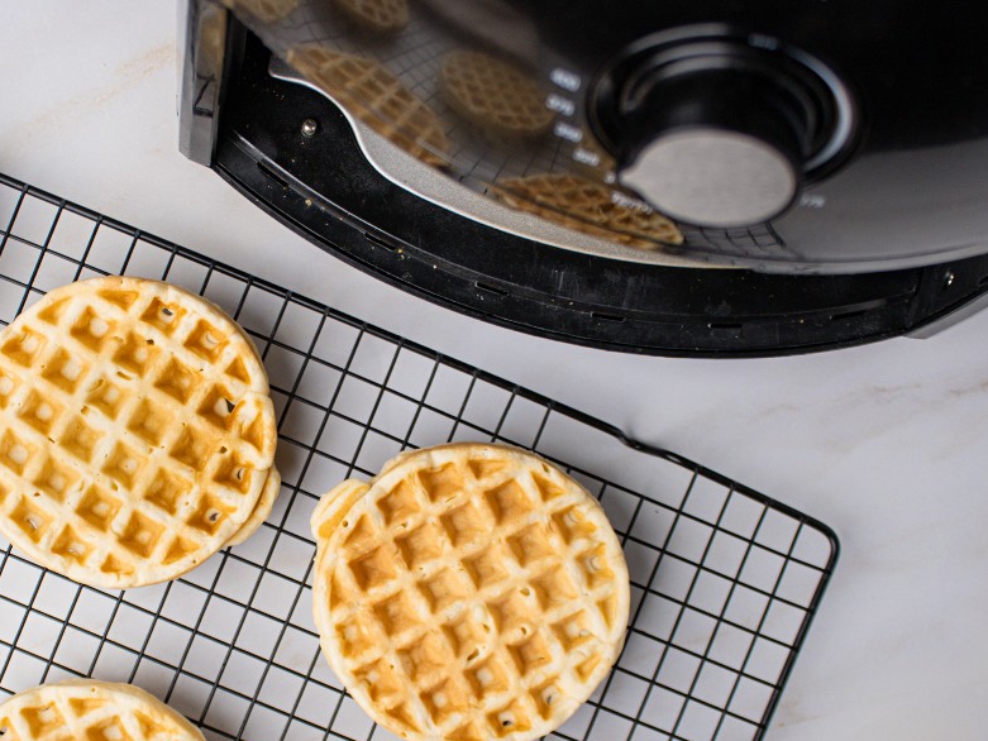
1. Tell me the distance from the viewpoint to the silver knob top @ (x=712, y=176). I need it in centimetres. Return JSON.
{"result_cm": 42.4}
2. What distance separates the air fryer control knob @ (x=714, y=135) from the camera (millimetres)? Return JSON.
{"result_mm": 416}
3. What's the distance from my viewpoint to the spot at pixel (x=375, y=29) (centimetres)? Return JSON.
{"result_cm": 44.7}
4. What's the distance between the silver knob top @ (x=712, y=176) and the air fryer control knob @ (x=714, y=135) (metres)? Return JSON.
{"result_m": 0.011}
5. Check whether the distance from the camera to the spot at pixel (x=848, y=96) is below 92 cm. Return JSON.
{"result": true}
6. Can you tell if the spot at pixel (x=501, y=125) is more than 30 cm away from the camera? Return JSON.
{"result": true}
